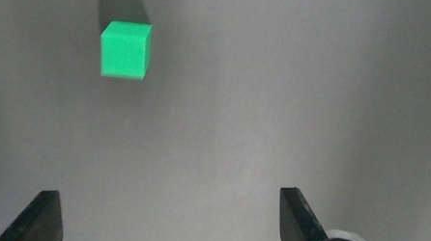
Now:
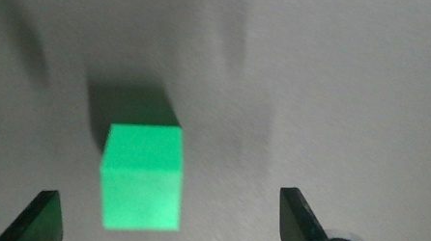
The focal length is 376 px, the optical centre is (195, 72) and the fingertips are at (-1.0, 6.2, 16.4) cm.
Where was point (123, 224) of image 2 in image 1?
[112, 72]
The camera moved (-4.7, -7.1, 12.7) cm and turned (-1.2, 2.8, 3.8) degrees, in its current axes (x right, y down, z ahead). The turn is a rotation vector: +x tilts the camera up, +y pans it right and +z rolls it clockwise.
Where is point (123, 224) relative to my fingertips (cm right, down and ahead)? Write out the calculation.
Same point in image 1: (112, 72)
Lens distortion: small
Corrected for the turn = (112, 72) rotated by (1.2, -2.8, -3.8) degrees = (92, 70)
Disparity in y = 70 − 224 = -154 px
Pixels from centre = 70 − 72 = -2 px
Depth = (focal length × move down − pixels from centre × move ahead) ÷ disparity = (376 × (-7.1) − (-2) × 12.7) ÷ (-154) = (-2669.6 − (-25.4)) ÷ (-154) = -2644.2 ÷ (-154) = 17.2 cm
Right of the camera = (x − centre x) × depth ÷ focal length = (123 − 195) × 17.2 ÷ 376 = -3.3 cm
Down from the camera = (y − centre y) × depth ÷ focal length = (224 − 72) × 17.2 ÷ 376 = 7.0 cm
From the fingertips = (right, down, depth) − fingertips = (-3.3, 7.0, 17.2) − (-1.0, 6.2, 16.4) = (-2.3, 0.8, 0.8) cm
Is that point where the fingertips would close? maybe
